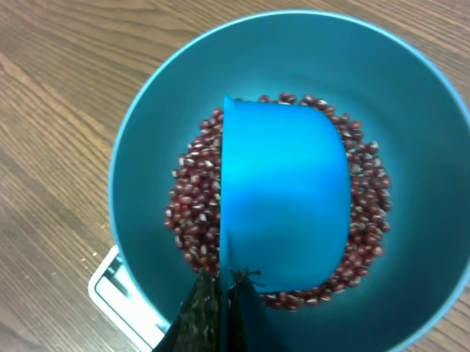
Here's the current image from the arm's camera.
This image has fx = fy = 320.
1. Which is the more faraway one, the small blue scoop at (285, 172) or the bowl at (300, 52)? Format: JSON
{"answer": "bowl"}
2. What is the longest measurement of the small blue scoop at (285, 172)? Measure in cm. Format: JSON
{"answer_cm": 7.1}
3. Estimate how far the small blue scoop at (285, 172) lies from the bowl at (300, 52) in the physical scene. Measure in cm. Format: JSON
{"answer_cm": 10.1}
